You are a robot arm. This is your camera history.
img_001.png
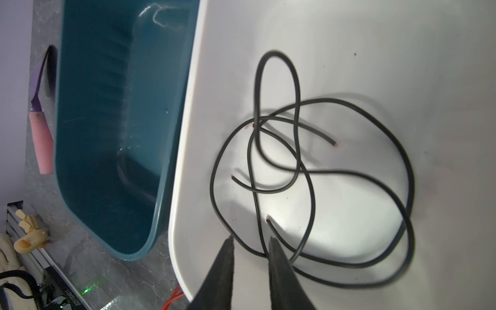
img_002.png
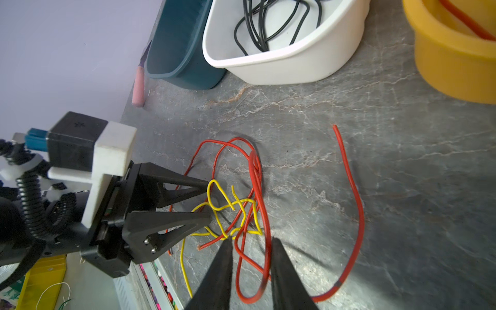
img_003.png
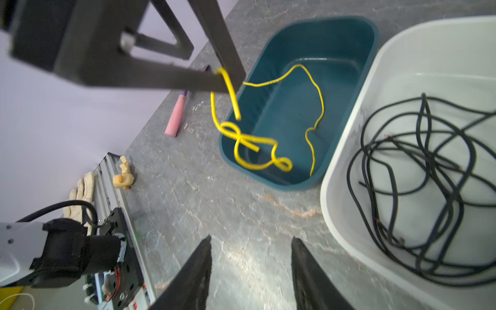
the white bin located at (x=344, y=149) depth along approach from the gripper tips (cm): 10
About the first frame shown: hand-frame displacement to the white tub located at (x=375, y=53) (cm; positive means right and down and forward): 9, -9, 8
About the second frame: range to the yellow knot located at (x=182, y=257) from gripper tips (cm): 20
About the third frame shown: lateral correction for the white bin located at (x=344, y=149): right
